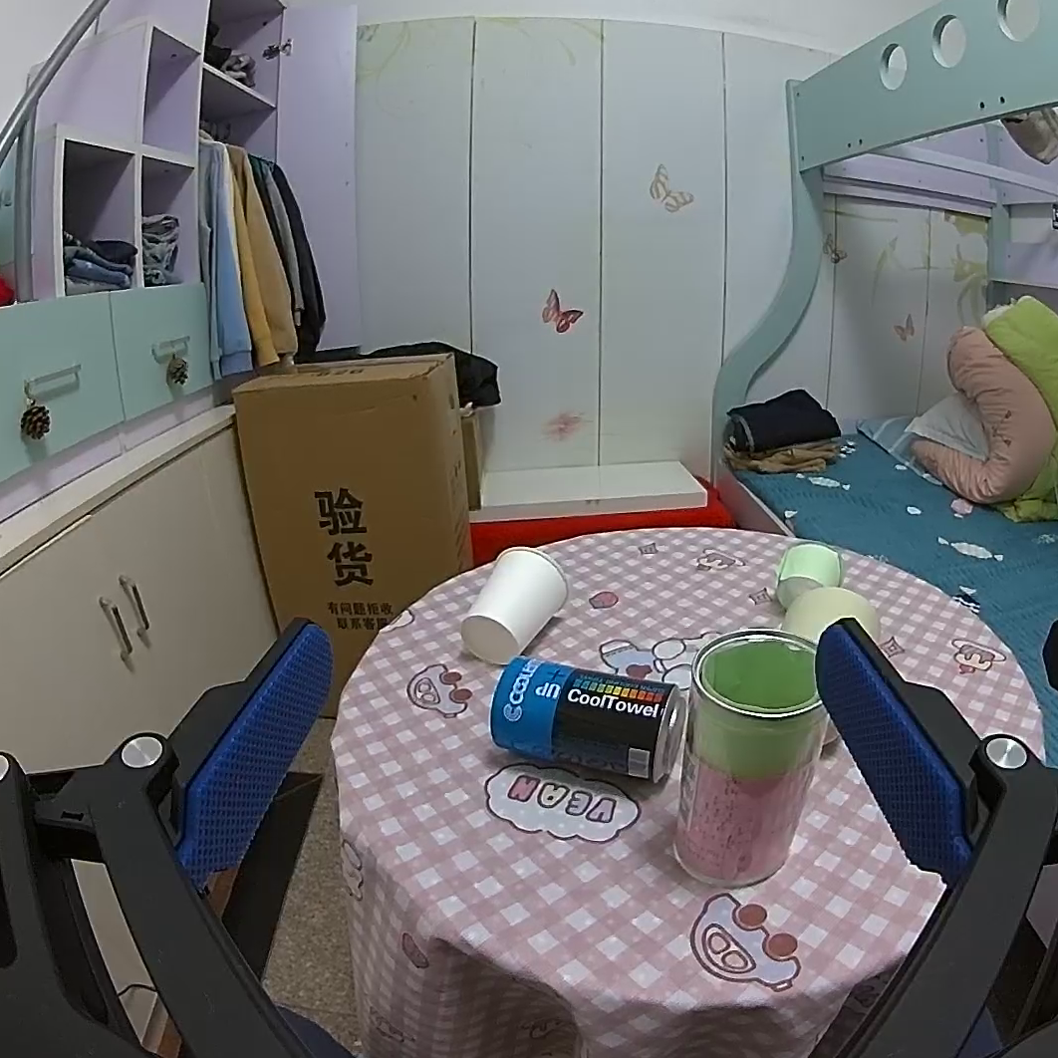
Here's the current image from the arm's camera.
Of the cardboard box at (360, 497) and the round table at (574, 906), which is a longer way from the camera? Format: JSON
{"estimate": "cardboard box"}
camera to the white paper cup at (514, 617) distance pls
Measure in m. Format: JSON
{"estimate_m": 0.470}
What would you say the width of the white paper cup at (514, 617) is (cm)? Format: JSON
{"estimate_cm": 6.1}
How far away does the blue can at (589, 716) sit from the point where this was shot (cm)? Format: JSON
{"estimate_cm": 33.5}
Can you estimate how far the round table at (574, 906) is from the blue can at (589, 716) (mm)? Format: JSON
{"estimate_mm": 115}
